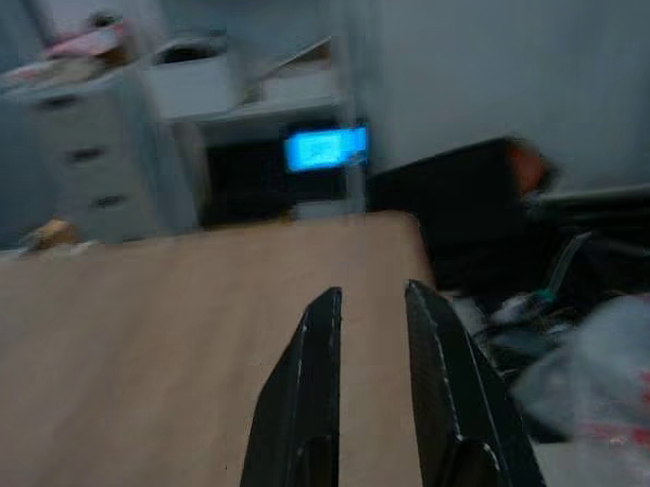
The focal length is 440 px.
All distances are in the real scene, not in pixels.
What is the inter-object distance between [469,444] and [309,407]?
2.4cm

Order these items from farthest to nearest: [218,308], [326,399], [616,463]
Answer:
[616,463]
[218,308]
[326,399]

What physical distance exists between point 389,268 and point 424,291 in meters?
0.310

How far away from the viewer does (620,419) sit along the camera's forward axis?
2.836ft

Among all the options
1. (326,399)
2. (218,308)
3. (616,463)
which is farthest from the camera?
(616,463)

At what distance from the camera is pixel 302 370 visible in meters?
0.075

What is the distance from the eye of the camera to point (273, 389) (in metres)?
0.077

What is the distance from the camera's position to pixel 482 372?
0.073m

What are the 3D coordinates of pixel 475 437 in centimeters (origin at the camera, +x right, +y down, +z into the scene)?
(2.2, 2.8, 6.3)

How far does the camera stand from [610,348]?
0.880 meters

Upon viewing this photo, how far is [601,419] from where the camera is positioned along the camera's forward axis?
0.878 m

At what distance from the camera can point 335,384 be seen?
0.242 feet

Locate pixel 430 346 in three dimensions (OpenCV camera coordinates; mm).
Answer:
(19, 19, 81)

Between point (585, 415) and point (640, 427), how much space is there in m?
0.093

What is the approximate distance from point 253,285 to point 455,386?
0.356 meters

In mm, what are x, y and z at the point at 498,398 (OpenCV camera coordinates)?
(27, 24, 69)

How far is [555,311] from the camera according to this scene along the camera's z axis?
115.9 cm

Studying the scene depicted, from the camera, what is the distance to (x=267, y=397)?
0.077m

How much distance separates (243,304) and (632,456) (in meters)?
0.863

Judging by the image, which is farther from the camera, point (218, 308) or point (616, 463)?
point (616, 463)
